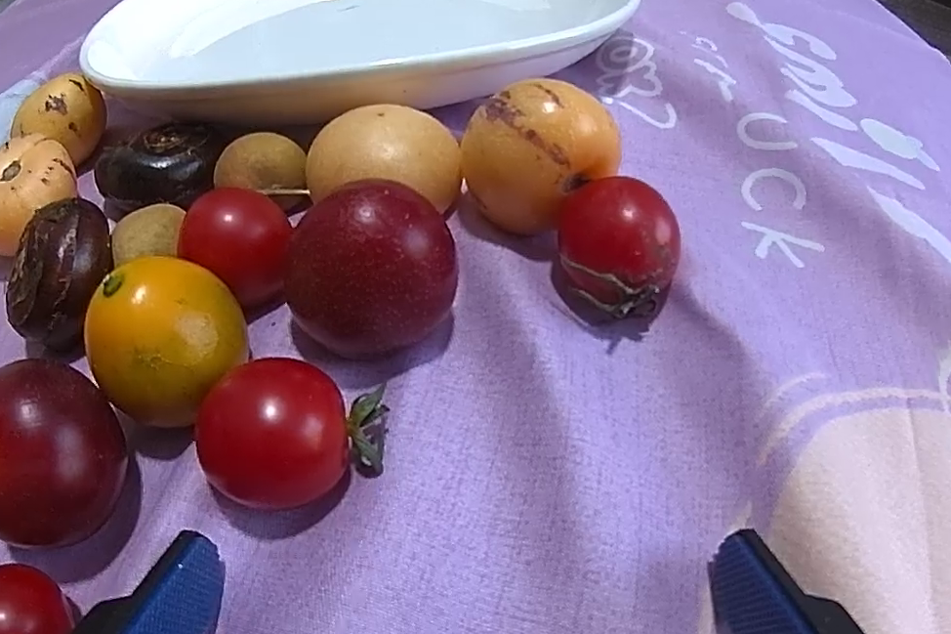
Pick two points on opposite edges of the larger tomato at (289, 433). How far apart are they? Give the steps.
True span ≈ 2.8 cm
Edge pixels: (283, 508), (296, 360)
Span in the image = √((296 − 283)² + (508 − 360)²) = 149 px
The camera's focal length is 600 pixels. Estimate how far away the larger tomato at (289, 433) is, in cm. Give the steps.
Distance from the camera = focal length × true span ÷ span in the image = 600 × 2.8 ÷ 149 = 11.3 cm
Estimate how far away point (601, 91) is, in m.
0.22
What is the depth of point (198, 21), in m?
0.26
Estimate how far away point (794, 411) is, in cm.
12.1
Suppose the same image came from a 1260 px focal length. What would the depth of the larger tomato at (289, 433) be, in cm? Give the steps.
Distance from the camera = focal length × true span ÷ span in the image = 1260 × 2.8 ÷ 149 = 23.7 cm
